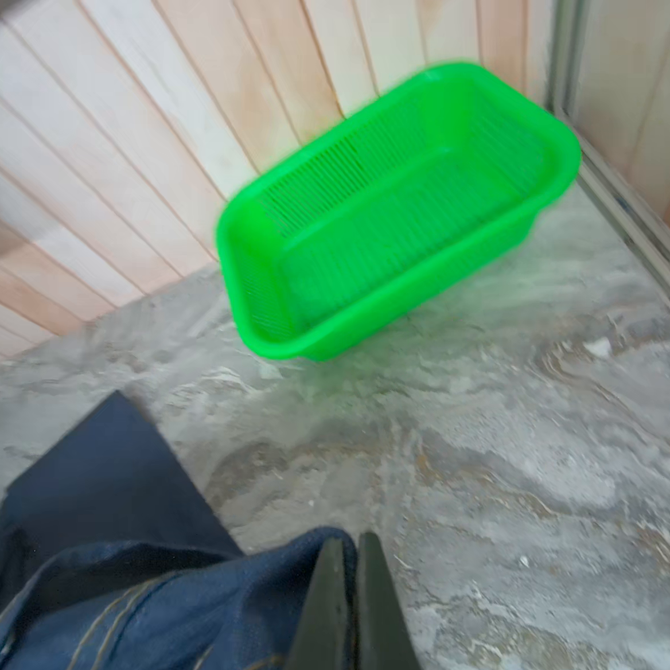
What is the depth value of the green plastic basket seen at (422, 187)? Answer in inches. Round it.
Around 21 in.
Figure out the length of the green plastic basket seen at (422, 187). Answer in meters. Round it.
I'd guess 0.37 m.
